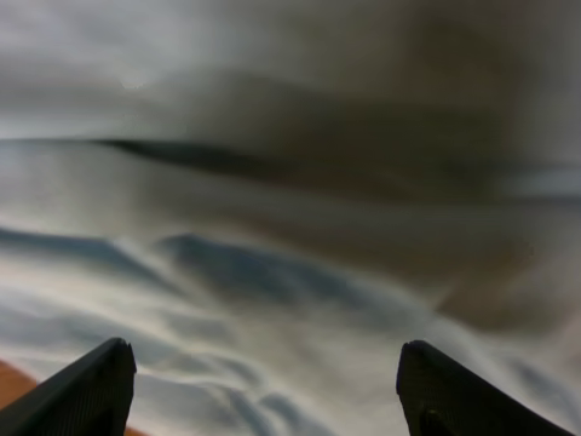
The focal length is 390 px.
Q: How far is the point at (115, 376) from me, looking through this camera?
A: Around 8.2 centimetres
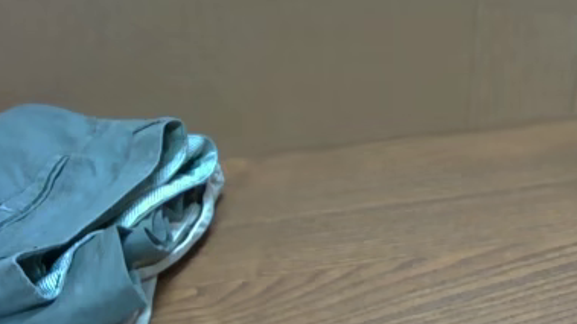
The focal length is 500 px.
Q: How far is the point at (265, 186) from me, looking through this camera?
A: Around 54.7 centimetres
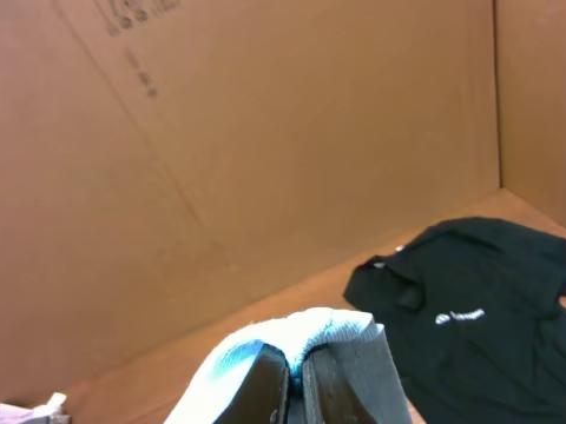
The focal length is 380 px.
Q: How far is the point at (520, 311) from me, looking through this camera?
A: Around 65.0 centimetres
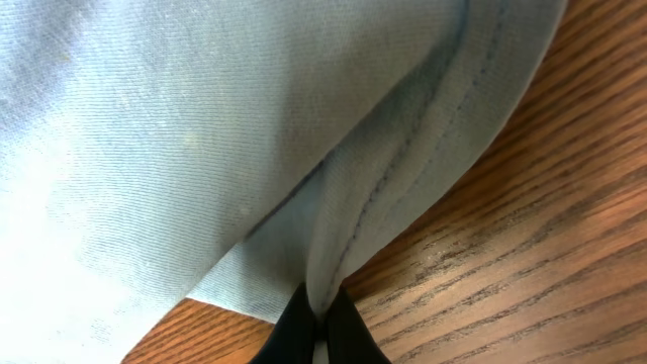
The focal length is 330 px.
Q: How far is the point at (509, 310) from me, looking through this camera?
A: Around 8.7 centimetres
